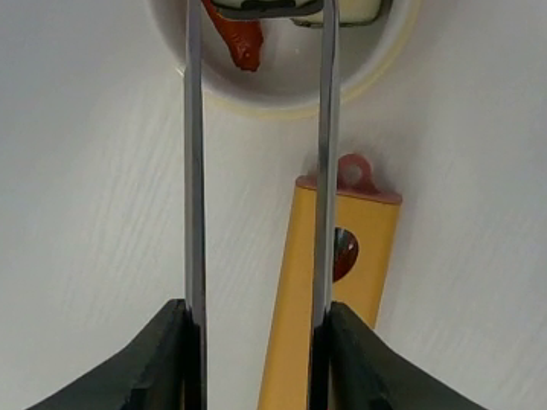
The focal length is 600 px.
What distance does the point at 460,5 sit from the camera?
0.28m

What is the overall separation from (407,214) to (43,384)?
9.31 inches

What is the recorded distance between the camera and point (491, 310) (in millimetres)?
300

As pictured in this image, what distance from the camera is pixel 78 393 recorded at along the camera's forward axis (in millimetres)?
88

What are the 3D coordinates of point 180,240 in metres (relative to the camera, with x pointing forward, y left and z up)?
(0.321, 0.050, -0.019)

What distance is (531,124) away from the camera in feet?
0.93

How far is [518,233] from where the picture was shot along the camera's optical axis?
0.958 ft

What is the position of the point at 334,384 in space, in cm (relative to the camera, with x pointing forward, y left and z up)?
(12.4, -1.3, -3.8)

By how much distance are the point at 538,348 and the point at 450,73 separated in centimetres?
14.5

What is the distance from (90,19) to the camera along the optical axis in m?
0.31

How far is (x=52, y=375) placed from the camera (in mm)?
350

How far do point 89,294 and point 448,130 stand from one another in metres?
0.21

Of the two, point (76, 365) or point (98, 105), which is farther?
point (76, 365)

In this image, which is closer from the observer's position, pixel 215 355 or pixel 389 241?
pixel 389 241

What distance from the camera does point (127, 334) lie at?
33.7 cm

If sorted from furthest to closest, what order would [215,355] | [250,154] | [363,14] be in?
[215,355] > [250,154] > [363,14]

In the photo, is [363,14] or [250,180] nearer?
[363,14]

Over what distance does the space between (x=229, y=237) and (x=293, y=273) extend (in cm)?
4.7

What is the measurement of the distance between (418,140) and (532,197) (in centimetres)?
6.1

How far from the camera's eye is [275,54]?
280 millimetres

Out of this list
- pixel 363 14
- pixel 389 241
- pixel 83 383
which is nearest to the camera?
pixel 83 383

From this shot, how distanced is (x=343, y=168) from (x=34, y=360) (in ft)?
0.71

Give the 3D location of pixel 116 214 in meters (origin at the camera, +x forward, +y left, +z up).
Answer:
(0.325, 0.086, -0.005)
